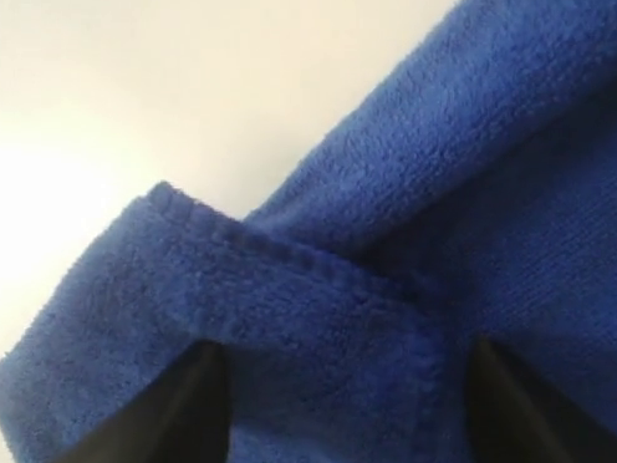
From the viewpoint of this photo, the spot at (273, 13) is 6 inches away.
The camera is separated from the spot at (519, 364) by 4 inches.
Of the spot at (459, 386) and the spot at (23, 294), the one with the larger depth is the spot at (23, 294).
Along the camera's viewing axis, the spot at (467, 391) is 5 inches out.
